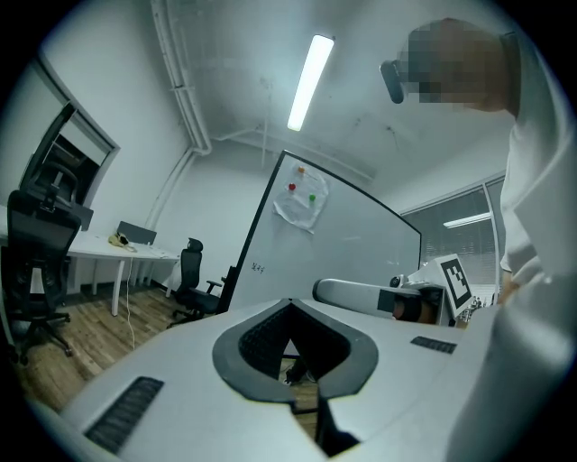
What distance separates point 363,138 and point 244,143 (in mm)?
2309

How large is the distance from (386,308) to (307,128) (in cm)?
284.4

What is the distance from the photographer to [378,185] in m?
2.361

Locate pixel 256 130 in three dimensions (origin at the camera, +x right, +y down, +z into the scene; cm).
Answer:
(-61.4, -193.1, 220.3)

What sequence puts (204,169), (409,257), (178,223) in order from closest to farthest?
1. (409,257)
2. (178,223)
3. (204,169)

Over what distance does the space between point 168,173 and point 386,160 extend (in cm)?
405.8

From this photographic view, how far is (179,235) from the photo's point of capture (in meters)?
2.027

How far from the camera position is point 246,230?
2.335 meters

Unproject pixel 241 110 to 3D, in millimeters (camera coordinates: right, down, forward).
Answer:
(-874, -2230, 1933)

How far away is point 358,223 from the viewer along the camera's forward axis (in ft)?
2.155

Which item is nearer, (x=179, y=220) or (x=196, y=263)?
(x=196, y=263)

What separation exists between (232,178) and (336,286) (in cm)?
278.1

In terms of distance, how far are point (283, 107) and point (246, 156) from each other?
1.194 metres

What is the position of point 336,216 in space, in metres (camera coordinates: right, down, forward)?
(0.228, -0.075, 0.626)

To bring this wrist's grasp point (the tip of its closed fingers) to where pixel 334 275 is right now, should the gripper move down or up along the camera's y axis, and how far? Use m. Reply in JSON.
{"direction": "down", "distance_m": 0.142}

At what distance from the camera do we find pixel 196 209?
2169 millimetres

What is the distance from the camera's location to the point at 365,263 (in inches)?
24.96

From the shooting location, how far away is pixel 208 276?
2063 mm

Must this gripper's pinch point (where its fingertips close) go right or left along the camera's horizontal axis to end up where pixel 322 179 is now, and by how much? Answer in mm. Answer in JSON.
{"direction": "right", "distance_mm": 157}

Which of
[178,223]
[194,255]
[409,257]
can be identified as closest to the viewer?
[409,257]

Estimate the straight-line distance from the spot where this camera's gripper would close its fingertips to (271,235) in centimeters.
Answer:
43.0

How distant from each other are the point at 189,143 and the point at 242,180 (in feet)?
4.263

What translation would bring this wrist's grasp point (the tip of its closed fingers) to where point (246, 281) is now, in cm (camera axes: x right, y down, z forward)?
(-16.5, 13.3, 36.8)

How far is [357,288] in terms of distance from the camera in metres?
0.111

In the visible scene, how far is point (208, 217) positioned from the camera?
2.205 meters

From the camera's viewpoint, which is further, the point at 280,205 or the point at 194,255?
the point at 194,255

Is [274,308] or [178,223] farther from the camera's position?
[178,223]
